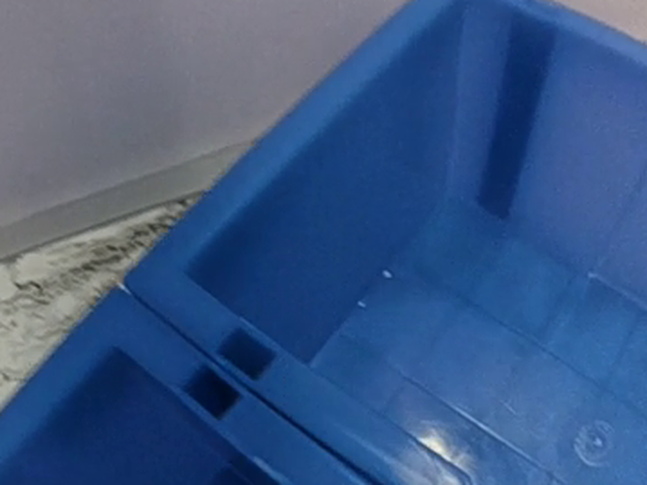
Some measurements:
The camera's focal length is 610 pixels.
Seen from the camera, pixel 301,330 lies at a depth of 211 millimetres.
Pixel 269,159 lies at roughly 151 millimetres from the camera.
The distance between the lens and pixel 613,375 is 222 millimetres.
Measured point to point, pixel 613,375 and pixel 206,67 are 223 millimetres apart.
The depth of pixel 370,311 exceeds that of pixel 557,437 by 33 millimetres.
